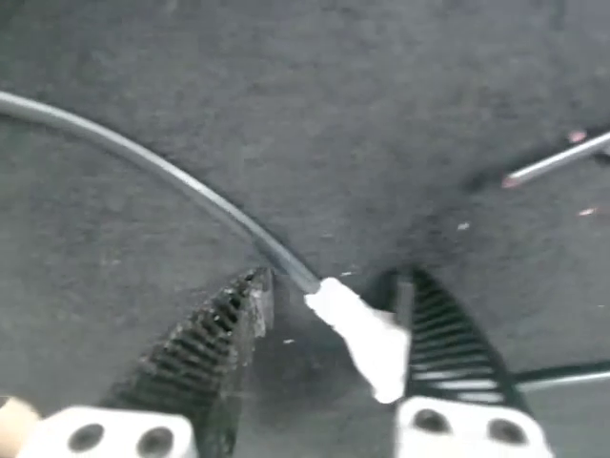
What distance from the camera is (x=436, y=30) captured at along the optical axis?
9.4cm

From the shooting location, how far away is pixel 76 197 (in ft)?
0.354

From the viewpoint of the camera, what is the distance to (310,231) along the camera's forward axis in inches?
4.51

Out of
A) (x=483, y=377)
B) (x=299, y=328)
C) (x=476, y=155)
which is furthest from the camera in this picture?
(x=299, y=328)

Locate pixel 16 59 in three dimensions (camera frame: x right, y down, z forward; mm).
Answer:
(-61, -35, 94)

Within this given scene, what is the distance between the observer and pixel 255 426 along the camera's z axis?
0.472ft

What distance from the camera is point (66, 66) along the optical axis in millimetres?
95

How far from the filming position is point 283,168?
0.107m

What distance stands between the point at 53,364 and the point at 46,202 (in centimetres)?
5.4

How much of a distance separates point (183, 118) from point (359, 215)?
50mm

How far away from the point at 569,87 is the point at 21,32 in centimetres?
12.2

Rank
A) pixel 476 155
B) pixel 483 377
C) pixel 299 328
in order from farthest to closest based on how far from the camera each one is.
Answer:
pixel 299 328 → pixel 476 155 → pixel 483 377

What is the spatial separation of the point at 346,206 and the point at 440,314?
1.37 inches

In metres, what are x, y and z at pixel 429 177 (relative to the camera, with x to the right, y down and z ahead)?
(0.033, -0.011, 0.109)

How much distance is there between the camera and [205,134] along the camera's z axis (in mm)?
102

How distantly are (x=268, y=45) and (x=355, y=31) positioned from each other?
0.019m

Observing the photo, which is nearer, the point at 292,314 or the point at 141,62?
the point at 141,62

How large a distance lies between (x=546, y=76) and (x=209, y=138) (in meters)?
0.079

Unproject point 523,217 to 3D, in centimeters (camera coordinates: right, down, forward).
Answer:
(5.8, -0.1, 11.3)

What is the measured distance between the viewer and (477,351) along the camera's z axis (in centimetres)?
9.1

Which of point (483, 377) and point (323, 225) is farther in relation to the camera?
point (323, 225)

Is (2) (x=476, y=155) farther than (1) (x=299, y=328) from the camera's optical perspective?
No

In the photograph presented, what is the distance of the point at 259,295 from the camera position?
0.376 ft
